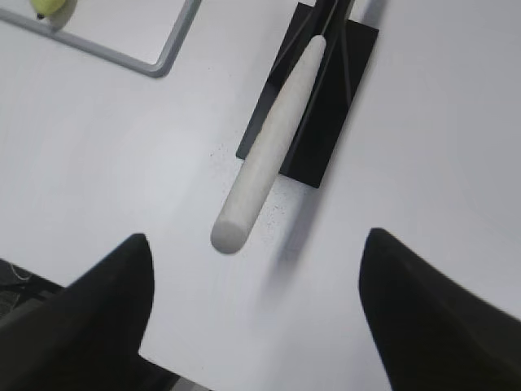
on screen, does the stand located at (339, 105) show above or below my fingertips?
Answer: The stand located at (339, 105) appears above the fingertips in the photo.
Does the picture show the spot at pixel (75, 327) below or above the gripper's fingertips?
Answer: The spot at pixel (75, 327) appears below the gripper's fingertips in the picture.
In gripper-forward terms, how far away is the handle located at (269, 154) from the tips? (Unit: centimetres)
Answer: About 9.1 cm along the axis.
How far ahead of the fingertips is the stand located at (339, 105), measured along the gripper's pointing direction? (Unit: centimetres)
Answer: About 24.3 cm, forward only.
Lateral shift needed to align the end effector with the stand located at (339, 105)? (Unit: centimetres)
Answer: 7.5 cm to the right, approximately.
